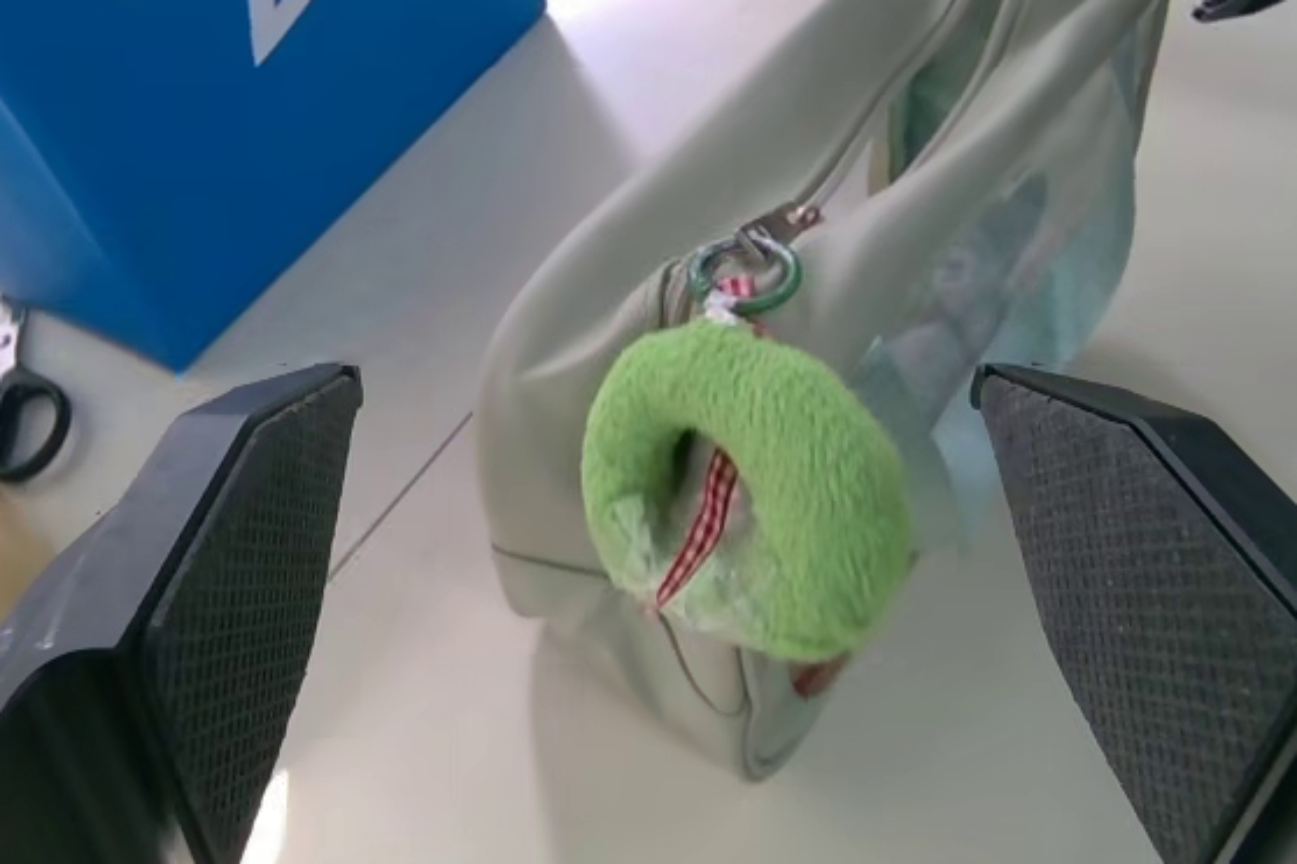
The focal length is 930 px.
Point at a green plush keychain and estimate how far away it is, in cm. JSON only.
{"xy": [788, 571], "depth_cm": 14.8}
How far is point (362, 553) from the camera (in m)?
0.327
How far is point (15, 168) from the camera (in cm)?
31.7
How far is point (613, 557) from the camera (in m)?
0.187
